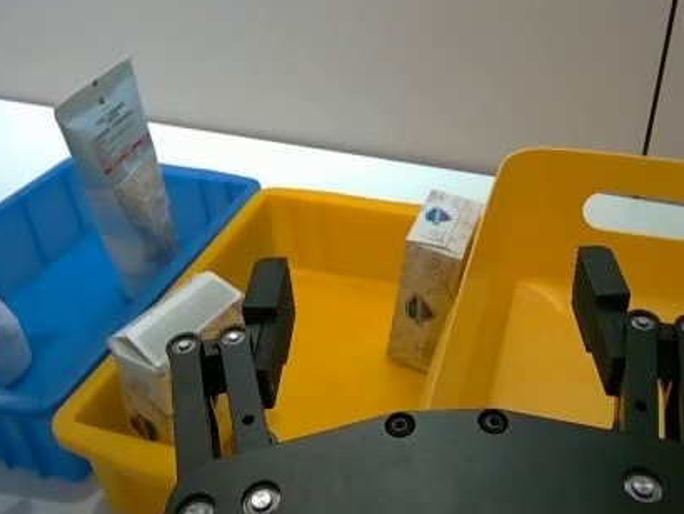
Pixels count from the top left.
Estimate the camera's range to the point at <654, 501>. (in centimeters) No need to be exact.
10 cm
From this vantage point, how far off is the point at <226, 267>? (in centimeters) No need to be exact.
45 cm
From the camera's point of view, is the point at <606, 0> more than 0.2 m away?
Yes
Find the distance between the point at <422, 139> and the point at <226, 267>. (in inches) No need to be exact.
11 in
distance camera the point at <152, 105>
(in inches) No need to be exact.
30 in
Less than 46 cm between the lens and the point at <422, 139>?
No
